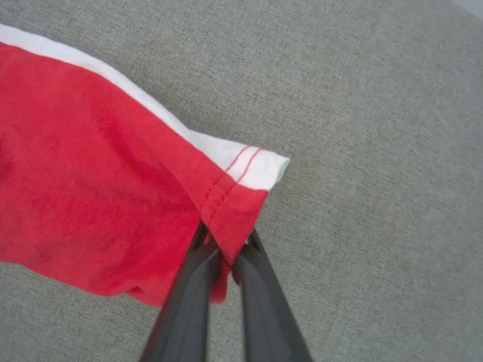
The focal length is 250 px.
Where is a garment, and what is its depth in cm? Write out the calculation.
Pixel: (56, 170)
Edges: (29, 269), (104, 63)
Size in the image = √((104 - 29)² + (269 - 63)²) = 219 px
Actual size ≈ 14.2 cm
Distance from the camera = focal length × actual size / size in the image = 250 × 14.2 / 219 = 16.2 cm
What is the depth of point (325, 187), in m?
0.173
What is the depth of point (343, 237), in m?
0.171
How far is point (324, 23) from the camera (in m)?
0.193
